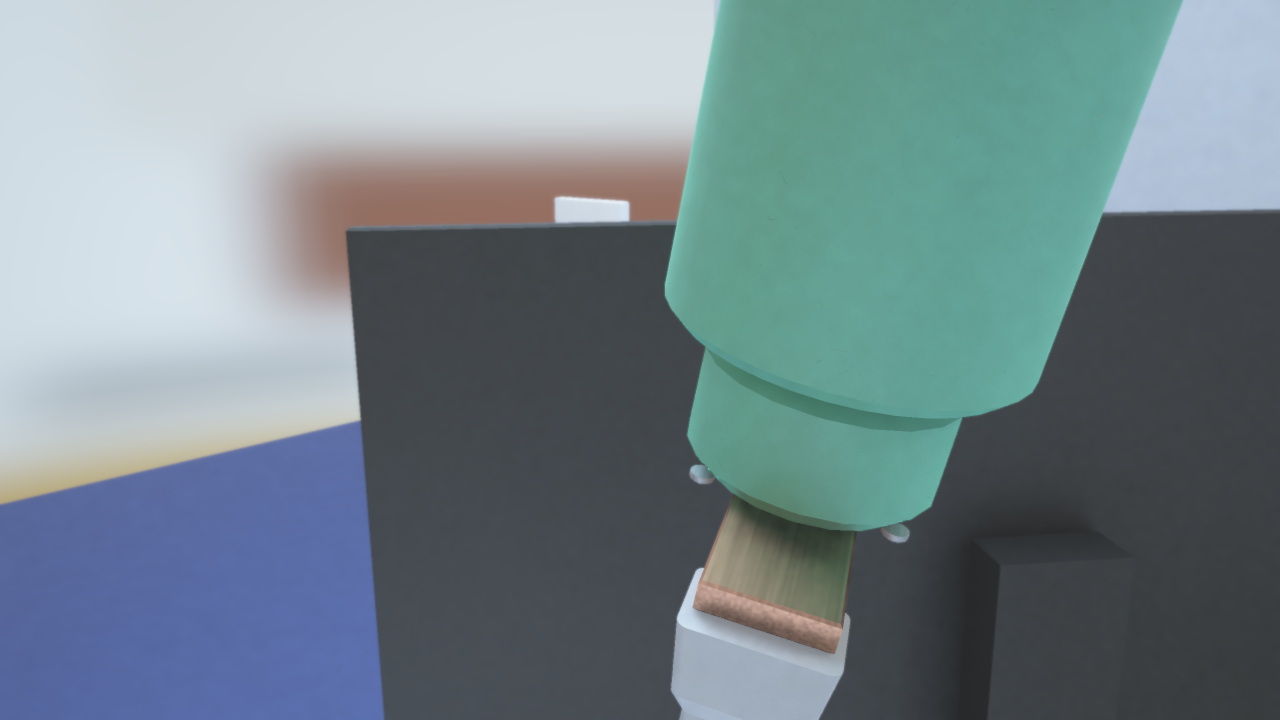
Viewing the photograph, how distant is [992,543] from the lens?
1.278ft

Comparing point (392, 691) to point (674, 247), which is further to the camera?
point (392, 691)

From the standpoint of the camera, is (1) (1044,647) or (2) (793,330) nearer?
(2) (793,330)

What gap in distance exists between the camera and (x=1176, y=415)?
39.3cm

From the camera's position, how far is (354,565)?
121.70 inches

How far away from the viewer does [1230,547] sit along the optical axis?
41.1 cm

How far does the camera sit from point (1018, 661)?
0.381 m

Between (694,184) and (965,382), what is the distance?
5.6 cm

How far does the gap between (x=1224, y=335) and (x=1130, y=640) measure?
13.6cm

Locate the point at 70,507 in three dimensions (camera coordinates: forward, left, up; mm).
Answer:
(3588, 2117, -548)

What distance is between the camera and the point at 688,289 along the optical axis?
0.168m

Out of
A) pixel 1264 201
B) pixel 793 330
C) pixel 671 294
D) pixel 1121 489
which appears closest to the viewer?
pixel 793 330

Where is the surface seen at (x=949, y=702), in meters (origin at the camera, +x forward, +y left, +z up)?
(0.413, -0.132, -0.146)

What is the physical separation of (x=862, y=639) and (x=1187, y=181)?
326.8 centimetres

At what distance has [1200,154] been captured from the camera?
10.086 feet

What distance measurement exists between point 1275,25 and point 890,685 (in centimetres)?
321.8

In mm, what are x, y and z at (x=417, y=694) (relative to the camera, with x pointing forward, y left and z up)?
(383, 88, -133)

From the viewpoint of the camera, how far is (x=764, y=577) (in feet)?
0.520

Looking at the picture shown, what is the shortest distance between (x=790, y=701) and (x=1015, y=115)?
0.095 m

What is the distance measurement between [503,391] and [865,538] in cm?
15.7

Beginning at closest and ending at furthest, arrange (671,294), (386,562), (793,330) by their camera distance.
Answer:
(793,330), (671,294), (386,562)

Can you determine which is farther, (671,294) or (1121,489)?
(1121,489)

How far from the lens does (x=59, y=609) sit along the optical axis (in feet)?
9.258
